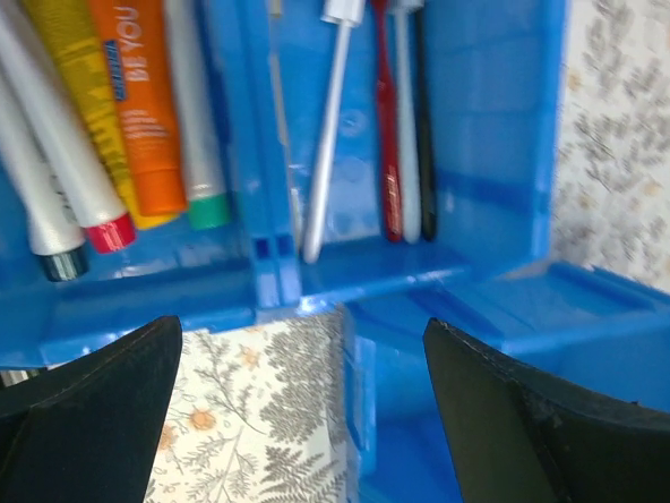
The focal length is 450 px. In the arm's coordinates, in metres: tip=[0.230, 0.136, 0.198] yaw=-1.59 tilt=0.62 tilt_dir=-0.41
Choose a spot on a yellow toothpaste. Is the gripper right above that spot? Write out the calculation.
Yellow toothpaste: at (62, 22)
Spot straight below the gripper: (266, 270)
Offset right in the image ≈ -0.094 m
Offset up in the image ≈ 0.121 m
Image right, in the arm's axes = (cos(yaw), sin(yaw)) = (cos(-1.59), sin(-1.59)) = (-0.019, -1.000)
Image up, in the arm's axes = (-sin(yaw), cos(yaw)) = (1.000, -0.019)
Move = offset right · image right + offset up · image up = -0.094 · (-0.019, -1.000) + 0.121 · (1.000, -0.019) = (0.123, 0.092) m
Goal = tip + move = (0.230, 0.136) + (0.123, 0.092) = (0.353, 0.228) m
Length of the move = √(0.123² + 0.092²) = 0.154 m
Lined up (within 0.02 m)? 0.154 ≥ 0.02, so no
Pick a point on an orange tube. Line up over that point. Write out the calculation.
Orange tube: at (130, 25)
Spot straight below the gripper: (266, 270)
Offset right in the image ≈ -0.057 m
Offset up in the image ≈ 0.117 m
Image right, in the arm's axes = (cos(yaw), sin(yaw)) = (cos(-1.59), sin(-1.59)) = (-0.019, -1.000)
Image up, in the arm's axes = (-sin(yaw), cos(yaw)) = (1.000, -0.019)
Move = offset right · image right + offset up · image up = -0.057 · (-0.019, -1.000) + 0.117 · (1.000, -0.019) = (0.118, 0.055) m
Goal = tip + move = (0.230, 0.136) + (0.118, 0.055) = (0.348, 0.191) m
Length of the move = √(0.118² + 0.055²) = 0.130 m
Lined up before moving (within 0.02 m)? 0.130 ≥ 0.02, so no
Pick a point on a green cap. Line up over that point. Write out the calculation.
Green cap: at (208, 212)
Spot straight below the gripper: (266, 270)
Offset right in the image ≈ -0.022 m
Offset up in the image ≈ 0.016 m
Image right, in the arm's axes = (cos(yaw), sin(yaw)) = (cos(-1.59), sin(-1.59)) = (-0.019, -1.000)
Image up, in the arm's axes = (-sin(yaw), cos(yaw)) = (1.000, -0.019)
Move = offset right · image right + offset up · image up = -0.022 · (-0.019, -1.000) + 0.016 · (1.000, -0.019) = (0.016, 0.022) m
Goal = tip + move = (0.230, 0.136) + (0.016, 0.022) = (0.246, 0.158) m
Length of the move = √(0.016² + 0.022²) = 0.027 m
Lined up before moving (within 0.02 m)? 0.027 ≥ 0.02, so no
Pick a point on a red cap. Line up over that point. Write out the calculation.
Red cap: at (110, 237)
Spot straight below the gripper: (266, 270)
Offset right in the image ≈ -0.081 m
Offset up in the image ≈ 0.002 m
Image right, in the arm's axes = (cos(yaw), sin(yaw)) = (cos(-1.59), sin(-1.59)) = (-0.019, -1.000)
Image up, in the arm's axes = (-sin(yaw), cos(yaw)) = (1.000, -0.019)
Move = offset right · image right + offset up · image up = -0.081 · (-0.019, -1.000) + 0.002 · (1.000, -0.019) = (0.004, 0.081) m
Goal = tip + move = (0.230, 0.136) + (0.004, 0.081) = (0.234, 0.217) m
Length of the move = √(0.004² + 0.081²) = 0.081 m
Lined up before moving (within 0.02 m)? 0.081 ≥ 0.02, so no
